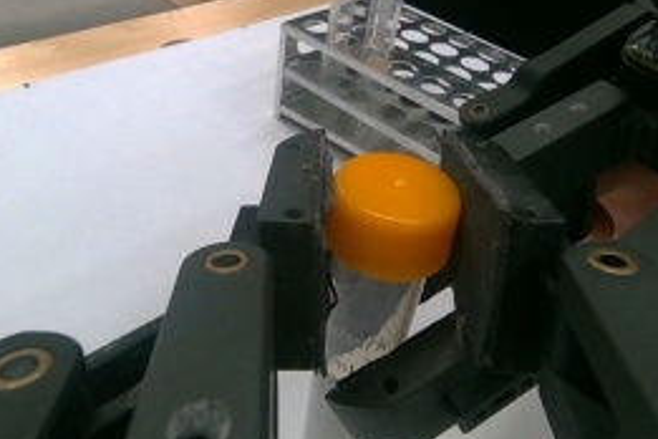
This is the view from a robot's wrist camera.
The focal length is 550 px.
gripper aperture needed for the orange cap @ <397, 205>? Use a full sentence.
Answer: The orange cap @ <397, 205> has a width of 2.1 centimeters.
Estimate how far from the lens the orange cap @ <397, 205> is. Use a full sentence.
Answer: The distance from the camera to the orange cap @ <397, 205> comes out to 9.2 centimeters.
